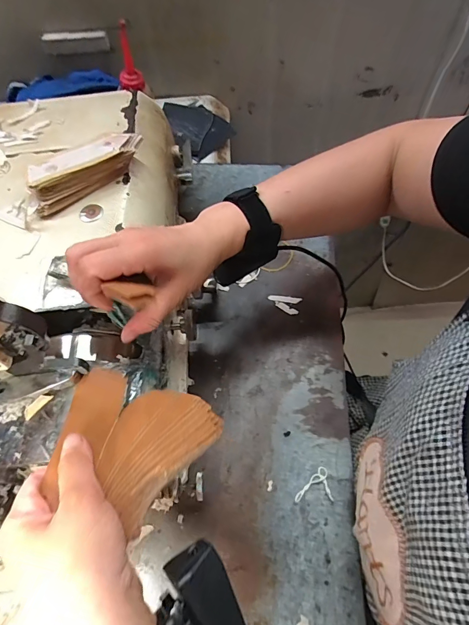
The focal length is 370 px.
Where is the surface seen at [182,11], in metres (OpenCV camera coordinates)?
(-0.076, -0.435, 0.542)

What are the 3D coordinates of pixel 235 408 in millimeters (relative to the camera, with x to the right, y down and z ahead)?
(1, 108, 419)

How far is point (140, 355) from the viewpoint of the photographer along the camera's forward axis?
0.325 meters

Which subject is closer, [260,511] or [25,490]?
[25,490]

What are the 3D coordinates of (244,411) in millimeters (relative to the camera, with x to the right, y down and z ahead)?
(11, 110, 418)

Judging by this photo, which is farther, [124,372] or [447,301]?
[447,301]

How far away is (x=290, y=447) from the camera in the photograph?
1.305 feet

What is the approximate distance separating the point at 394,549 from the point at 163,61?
0.715 meters

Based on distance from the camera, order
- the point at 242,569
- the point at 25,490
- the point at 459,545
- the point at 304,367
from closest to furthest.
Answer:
the point at 459,545 → the point at 25,490 → the point at 242,569 → the point at 304,367

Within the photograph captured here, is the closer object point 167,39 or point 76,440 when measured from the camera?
point 76,440

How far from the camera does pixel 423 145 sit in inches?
13.07

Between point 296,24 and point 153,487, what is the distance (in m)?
0.641

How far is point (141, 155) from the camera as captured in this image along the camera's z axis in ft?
1.414

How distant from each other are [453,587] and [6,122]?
60.4 cm

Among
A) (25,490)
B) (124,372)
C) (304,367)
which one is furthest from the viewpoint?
(304,367)

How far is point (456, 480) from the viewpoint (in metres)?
0.201

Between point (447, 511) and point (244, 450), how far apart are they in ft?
0.741

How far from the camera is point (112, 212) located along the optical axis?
0.383 metres

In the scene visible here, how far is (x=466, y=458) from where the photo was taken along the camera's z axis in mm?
202

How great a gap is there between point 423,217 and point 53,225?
1.181ft

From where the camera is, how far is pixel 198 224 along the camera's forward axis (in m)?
0.323

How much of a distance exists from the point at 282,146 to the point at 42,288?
575 mm

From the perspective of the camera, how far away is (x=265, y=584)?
34.1 centimetres
